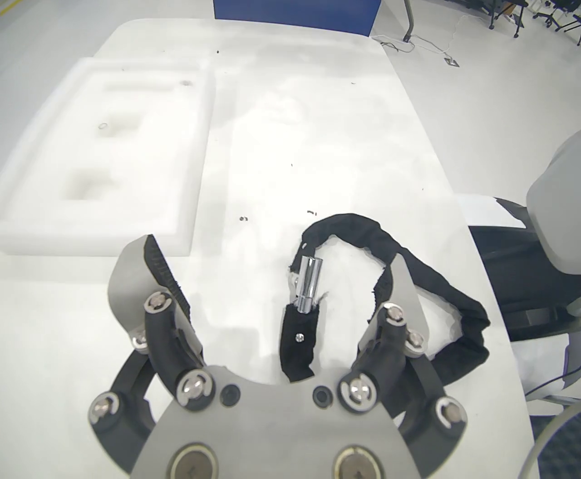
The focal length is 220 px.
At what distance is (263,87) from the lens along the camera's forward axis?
1.185 ft

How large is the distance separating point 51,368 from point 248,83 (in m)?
0.450

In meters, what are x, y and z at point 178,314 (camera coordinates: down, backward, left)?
(0.027, -0.083, 0.038)

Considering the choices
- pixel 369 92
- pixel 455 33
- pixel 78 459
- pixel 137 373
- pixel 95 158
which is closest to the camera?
pixel 137 373

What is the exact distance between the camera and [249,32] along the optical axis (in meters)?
0.446

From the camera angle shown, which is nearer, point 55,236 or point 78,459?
point 78,459

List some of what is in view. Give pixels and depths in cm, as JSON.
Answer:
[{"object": "white foam tray", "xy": [91, 149], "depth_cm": 24.0}]

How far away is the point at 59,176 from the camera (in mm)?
220

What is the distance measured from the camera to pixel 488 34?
7.718 ft

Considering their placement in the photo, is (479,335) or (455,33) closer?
(479,335)

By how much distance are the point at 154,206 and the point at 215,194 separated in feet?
0.237

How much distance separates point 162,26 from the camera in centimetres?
43.3

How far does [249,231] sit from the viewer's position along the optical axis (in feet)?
0.788

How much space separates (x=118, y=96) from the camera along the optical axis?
28.5 centimetres

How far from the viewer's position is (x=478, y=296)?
0.230 meters

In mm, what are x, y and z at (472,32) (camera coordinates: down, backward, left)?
(-2569, -2286, -2361)

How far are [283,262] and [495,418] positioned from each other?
0.820ft

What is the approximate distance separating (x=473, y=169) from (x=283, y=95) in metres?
1.481
